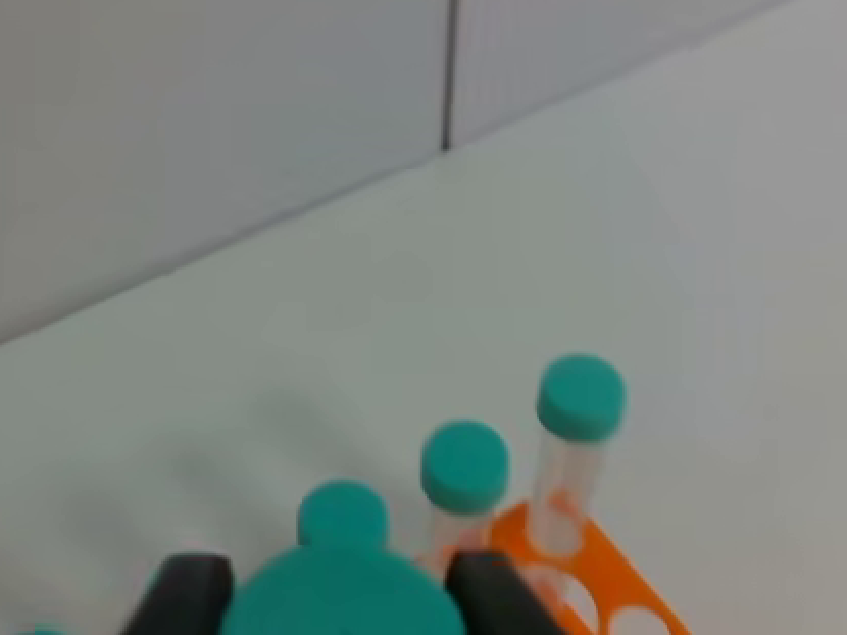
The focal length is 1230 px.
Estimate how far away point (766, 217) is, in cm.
55.2
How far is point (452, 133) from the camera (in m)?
0.620
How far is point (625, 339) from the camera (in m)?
0.495
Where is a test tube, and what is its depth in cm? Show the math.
Location: (466, 456)
Opposite edges: (427, 498), (501, 498)
Apparent span = 501 - 427 = 74 px
Physical span ≈ 1.9 cm
Depth = focal length · physical span / apparent span = 1230 · 1.9 / 74 = 31.6 cm
